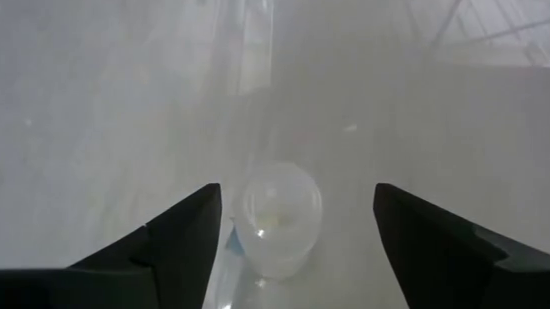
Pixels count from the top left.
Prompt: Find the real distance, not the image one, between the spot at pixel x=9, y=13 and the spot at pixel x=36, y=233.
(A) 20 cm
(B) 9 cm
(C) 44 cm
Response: A

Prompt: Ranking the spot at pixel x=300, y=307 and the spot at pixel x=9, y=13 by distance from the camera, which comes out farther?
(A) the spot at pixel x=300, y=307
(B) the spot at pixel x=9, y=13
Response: B

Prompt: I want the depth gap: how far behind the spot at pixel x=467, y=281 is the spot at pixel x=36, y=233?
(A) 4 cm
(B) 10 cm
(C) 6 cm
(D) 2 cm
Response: B

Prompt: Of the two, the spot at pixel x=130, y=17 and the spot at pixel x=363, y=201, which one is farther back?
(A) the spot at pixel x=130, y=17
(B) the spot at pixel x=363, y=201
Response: A

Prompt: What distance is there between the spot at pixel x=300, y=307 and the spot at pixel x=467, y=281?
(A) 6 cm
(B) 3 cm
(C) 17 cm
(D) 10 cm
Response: D

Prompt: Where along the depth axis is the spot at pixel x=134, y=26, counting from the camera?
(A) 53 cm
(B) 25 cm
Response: B

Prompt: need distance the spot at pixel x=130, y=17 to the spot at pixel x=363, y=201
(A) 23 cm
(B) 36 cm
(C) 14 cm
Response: A

